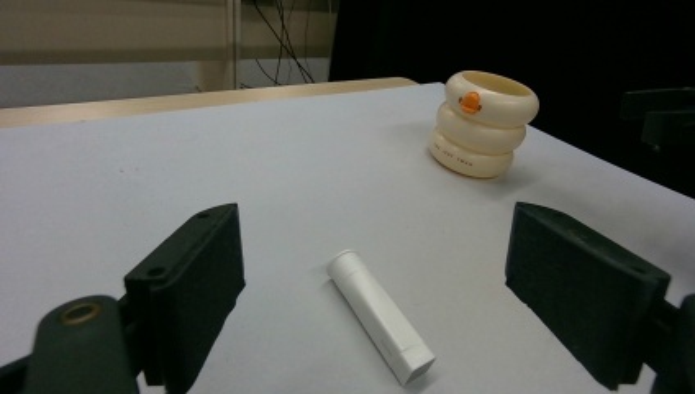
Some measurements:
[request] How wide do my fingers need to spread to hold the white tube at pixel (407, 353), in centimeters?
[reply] 2.3 cm
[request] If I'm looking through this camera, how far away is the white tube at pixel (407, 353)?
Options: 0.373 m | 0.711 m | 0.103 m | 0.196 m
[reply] 0.196 m
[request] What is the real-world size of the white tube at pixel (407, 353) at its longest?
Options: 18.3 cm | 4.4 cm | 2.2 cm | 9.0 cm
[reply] 9.0 cm
